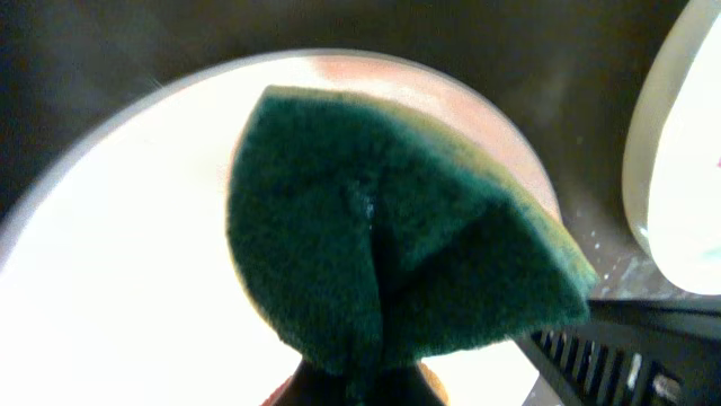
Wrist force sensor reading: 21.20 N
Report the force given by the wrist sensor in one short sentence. The wrist sensor reads a force of 21.20 N.
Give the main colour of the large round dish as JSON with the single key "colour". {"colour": "white"}
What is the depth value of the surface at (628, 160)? 151 millimeters
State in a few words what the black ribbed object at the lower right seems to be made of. plastic or rubber
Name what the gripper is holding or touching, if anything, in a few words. a green and yellow sponge
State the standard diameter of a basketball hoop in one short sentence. A standard basketball hoop is 18 inches (about 46 cm) in diameter.
